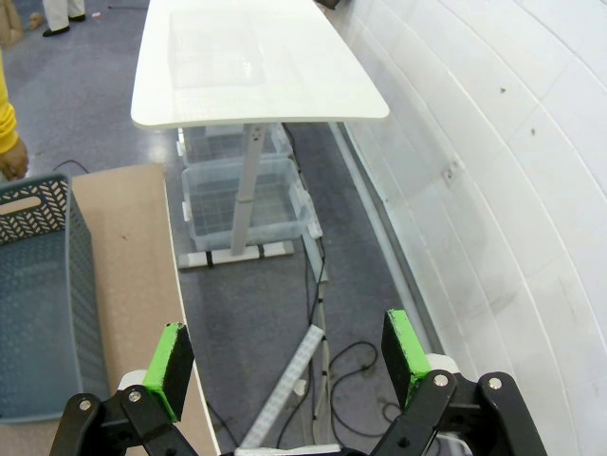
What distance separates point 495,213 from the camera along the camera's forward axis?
104.6 cm

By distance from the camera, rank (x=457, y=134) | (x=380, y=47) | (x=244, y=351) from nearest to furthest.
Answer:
(x=457, y=134) < (x=244, y=351) < (x=380, y=47)

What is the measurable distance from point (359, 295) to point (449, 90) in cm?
93.5

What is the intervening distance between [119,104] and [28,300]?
178.9 cm

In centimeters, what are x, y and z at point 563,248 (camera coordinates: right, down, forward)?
(75.3, 3.7, 79.7)

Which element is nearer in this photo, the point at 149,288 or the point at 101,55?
the point at 149,288

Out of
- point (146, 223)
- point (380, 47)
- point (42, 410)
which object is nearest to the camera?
point (42, 410)

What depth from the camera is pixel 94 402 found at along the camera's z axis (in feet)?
0.26

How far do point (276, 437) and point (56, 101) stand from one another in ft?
7.42

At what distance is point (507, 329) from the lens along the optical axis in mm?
1030

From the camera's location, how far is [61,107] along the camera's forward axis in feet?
5.46

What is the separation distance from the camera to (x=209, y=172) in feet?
4.79

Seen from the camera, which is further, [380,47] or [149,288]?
[380,47]

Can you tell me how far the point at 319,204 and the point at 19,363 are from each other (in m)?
1.49

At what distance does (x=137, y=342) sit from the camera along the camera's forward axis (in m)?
0.41

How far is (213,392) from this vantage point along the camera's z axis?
1.17 meters

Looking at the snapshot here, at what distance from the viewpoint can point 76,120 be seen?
1.64 m

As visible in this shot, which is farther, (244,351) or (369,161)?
(369,161)

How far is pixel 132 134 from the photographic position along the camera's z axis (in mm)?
1672

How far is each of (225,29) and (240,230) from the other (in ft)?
2.40

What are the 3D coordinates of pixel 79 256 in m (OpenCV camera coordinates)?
(-0.273, 0.026, 0.357)

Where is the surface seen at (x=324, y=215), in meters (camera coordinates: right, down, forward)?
(0.103, -0.099, 1.676)

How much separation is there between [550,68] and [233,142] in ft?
4.99
